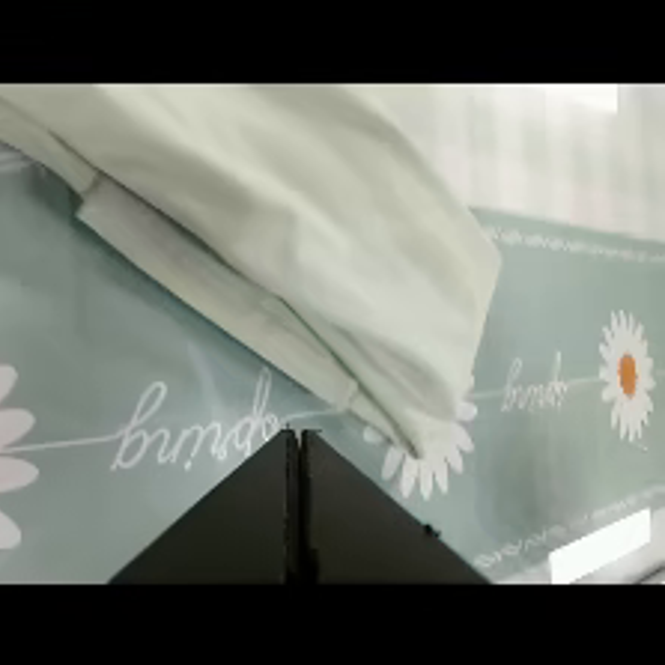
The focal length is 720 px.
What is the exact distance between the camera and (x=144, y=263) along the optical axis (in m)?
0.333

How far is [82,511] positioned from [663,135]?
0.726 metres

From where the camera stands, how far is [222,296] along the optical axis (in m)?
0.363

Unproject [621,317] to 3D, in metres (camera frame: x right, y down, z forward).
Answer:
(0.273, -0.014, 0.686)

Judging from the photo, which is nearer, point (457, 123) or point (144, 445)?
point (144, 445)

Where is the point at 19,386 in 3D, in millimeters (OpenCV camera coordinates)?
(-127, 22, 287)

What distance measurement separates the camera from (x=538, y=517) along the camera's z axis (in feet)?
1.826

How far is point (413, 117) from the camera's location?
1.588ft

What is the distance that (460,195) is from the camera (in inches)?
20.35

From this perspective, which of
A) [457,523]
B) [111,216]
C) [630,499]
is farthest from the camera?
[630,499]

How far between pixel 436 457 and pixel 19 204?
0.987 ft

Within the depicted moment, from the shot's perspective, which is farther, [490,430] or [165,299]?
[490,430]

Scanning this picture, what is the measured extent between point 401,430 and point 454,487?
0.068 metres

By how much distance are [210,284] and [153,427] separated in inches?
3.05

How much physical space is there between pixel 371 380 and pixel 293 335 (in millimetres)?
62

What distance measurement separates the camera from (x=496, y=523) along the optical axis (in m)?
0.516

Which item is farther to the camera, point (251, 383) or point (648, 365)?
point (648, 365)

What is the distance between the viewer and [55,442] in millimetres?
295

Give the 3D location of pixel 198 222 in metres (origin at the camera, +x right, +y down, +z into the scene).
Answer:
(-0.066, -0.055, 0.354)

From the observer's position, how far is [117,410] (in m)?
0.316

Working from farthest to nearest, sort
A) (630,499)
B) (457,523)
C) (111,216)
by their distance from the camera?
(630,499) > (457,523) > (111,216)

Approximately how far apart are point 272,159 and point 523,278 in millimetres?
258

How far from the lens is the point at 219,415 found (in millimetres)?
354
